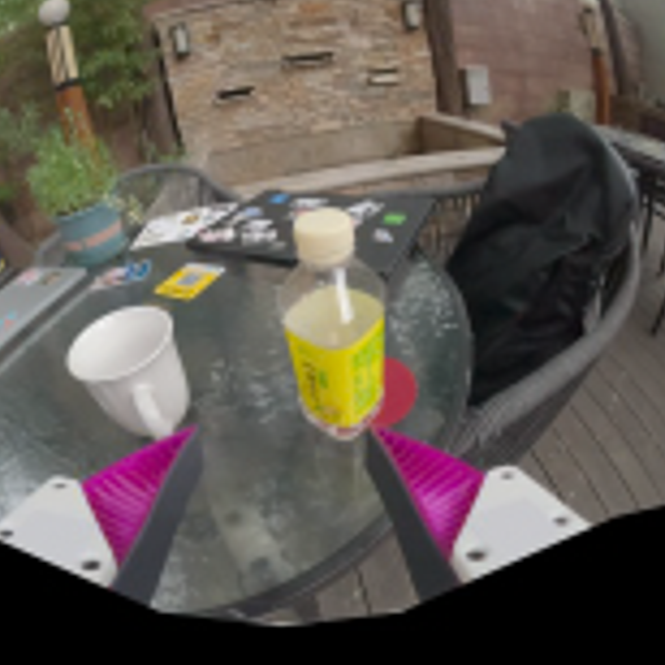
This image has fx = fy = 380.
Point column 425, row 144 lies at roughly 3.2 m from the camera.
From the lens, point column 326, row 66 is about 2.7 m away.
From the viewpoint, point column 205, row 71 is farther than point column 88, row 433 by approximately 2.3 m.
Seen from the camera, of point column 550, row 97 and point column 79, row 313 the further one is point column 550, row 97.
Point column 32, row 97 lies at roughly 1.8 m from the camera.
